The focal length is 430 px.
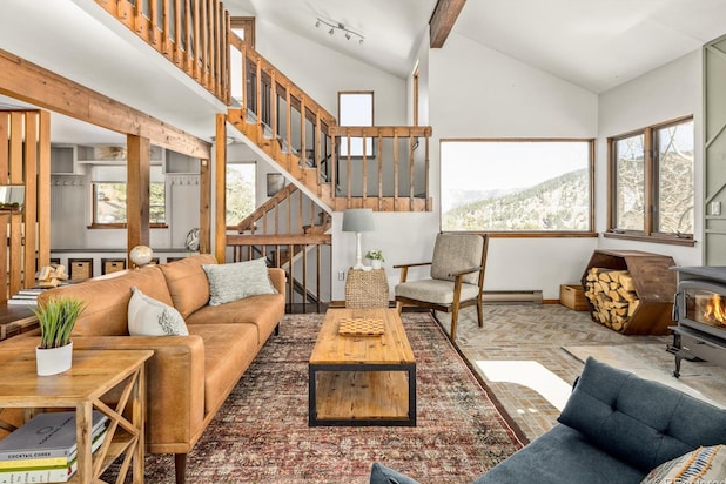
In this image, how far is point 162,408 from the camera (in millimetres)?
1935

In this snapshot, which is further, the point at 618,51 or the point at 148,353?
the point at 618,51

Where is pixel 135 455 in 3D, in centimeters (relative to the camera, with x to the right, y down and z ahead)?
(-97, 91, 182)

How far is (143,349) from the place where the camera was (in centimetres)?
194

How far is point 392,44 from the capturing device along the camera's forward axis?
6.54 m

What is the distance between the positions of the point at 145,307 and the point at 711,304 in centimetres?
384

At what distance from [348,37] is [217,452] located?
231 inches

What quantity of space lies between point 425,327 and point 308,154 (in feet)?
13.4

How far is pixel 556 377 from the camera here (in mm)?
3212

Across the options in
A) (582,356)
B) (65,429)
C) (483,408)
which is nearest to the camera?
(65,429)

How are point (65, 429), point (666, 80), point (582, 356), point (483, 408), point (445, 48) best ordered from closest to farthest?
point (65, 429) < point (483, 408) < point (582, 356) < point (666, 80) < point (445, 48)

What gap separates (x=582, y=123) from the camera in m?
5.73

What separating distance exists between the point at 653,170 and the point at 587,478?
4.58 m

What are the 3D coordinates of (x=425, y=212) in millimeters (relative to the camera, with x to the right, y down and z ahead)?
(836, -398, 5659)

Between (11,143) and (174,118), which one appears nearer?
(11,143)

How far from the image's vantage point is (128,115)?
460cm

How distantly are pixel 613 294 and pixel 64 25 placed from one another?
533 centimetres

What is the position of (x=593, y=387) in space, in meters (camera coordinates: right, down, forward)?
(0.88, 0.55, 1.61)

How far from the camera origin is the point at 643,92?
190 inches

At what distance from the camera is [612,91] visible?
5411 mm

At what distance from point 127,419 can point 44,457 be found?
347 millimetres

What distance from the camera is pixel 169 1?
360 centimetres
